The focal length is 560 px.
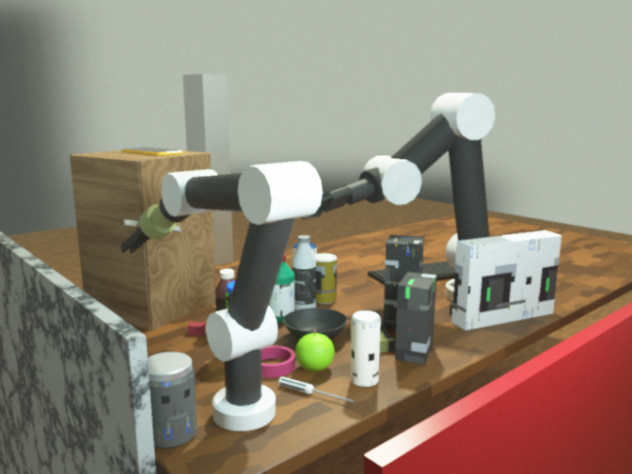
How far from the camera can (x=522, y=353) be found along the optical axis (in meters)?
2.629

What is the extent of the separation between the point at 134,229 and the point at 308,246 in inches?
16.23

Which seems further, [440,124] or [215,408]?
[440,124]

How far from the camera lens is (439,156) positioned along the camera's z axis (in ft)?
4.539

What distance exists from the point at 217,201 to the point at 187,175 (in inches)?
6.62

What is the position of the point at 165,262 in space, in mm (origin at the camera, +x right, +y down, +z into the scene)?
(-350, 60, 1316)

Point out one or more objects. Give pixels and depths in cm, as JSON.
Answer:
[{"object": "can", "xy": [325, 278], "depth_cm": 145.1}, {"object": "jar", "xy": [172, 399], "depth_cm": 84.6}, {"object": "bowl", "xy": [315, 322], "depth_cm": 131.5}, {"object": "phone", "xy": [152, 151], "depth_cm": 133.7}]

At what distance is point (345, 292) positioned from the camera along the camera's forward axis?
1569 millimetres

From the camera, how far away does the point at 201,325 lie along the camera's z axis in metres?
1.280

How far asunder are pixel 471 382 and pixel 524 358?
37.3 centimetres

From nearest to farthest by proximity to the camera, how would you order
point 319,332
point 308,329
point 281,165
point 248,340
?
point 281,165 → point 248,340 → point 319,332 → point 308,329

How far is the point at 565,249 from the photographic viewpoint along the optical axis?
2015 millimetres

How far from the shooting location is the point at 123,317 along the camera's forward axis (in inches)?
53.18

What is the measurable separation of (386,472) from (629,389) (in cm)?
53.4

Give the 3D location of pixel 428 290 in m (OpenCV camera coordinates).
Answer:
(0.220, 0.104, 1.102)

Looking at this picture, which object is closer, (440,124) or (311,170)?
(311,170)

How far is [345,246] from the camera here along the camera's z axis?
6.716 ft

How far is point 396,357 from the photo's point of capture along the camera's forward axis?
1.159 meters
